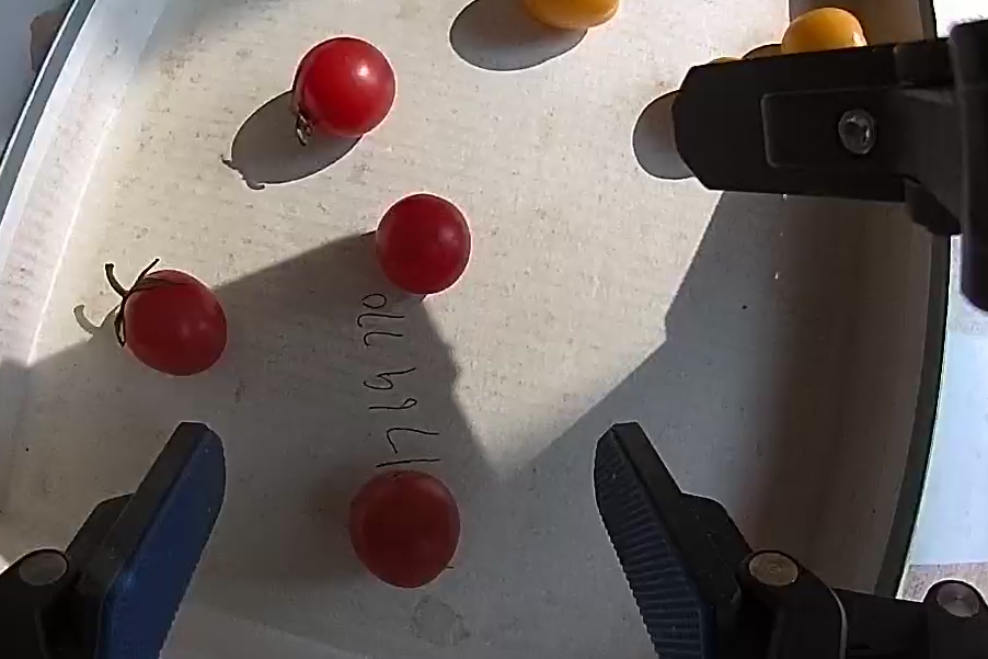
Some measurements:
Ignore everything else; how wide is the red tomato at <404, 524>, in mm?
22 millimeters
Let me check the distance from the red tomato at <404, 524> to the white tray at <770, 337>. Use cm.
9.6 centimeters
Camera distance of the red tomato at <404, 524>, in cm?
12.5 centimeters
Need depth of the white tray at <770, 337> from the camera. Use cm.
14.6 centimeters
